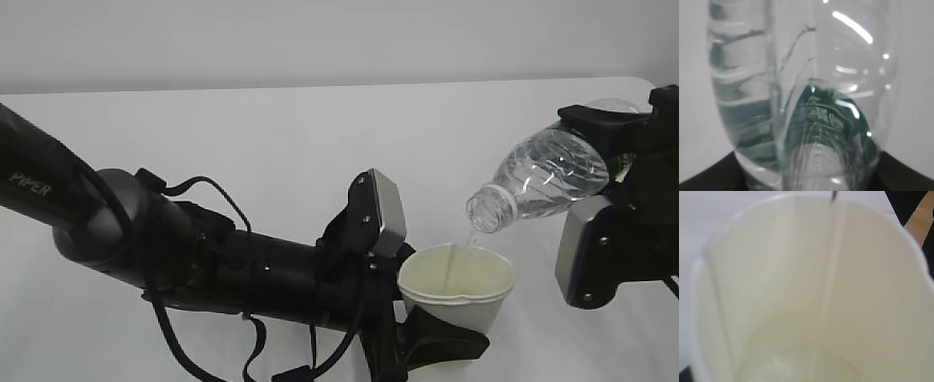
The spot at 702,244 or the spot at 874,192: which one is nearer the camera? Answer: The spot at 702,244
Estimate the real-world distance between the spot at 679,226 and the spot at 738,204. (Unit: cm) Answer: 7.1 cm
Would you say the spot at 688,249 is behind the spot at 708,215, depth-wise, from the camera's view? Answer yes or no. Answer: No
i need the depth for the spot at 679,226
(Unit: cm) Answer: 27.5 cm
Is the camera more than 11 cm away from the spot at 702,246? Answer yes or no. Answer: Yes
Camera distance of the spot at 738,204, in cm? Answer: 31.9 cm
